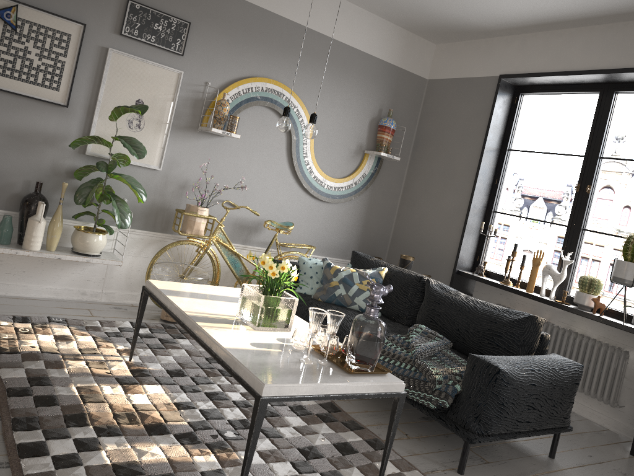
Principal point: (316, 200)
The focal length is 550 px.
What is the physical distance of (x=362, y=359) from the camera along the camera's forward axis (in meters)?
2.36

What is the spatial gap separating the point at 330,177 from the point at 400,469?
3.05 meters

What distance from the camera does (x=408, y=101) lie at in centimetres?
571

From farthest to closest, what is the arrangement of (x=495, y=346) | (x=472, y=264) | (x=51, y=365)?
1. (x=472, y=264)
2. (x=495, y=346)
3. (x=51, y=365)

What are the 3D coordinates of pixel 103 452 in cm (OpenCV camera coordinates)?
(-85, 100, 218)

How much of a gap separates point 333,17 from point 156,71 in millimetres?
1761

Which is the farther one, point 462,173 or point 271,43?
point 462,173

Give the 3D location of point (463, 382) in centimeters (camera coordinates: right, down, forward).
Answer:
(76, 94, 285)

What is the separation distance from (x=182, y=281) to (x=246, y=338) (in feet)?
5.41

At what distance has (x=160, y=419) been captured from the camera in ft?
8.34

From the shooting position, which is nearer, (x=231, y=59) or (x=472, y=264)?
(x=231, y=59)

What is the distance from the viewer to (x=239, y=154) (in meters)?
4.74

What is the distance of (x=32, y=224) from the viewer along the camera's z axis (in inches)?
144

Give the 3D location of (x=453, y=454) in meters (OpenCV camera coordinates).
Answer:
(0.74, 1.37, 2.96)

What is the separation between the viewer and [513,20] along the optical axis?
4647mm

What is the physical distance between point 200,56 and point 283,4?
2.97 ft

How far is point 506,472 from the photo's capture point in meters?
2.89

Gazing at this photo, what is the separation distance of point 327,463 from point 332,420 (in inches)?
18.5

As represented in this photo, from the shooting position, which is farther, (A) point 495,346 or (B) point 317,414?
(A) point 495,346

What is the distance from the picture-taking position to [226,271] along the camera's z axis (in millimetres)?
4832

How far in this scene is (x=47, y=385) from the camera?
263 cm

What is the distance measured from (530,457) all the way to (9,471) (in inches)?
105

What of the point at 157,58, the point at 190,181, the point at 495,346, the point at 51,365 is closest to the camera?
the point at 51,365
